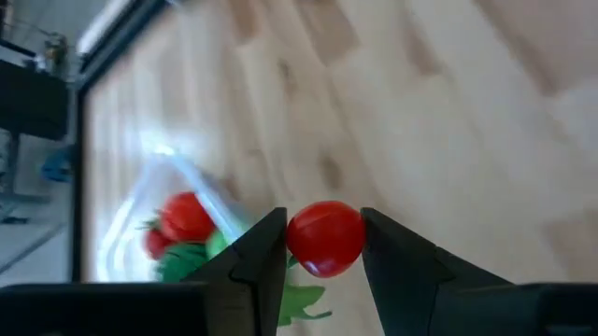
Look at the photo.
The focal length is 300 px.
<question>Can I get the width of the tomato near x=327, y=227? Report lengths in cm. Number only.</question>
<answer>2.4</answer>
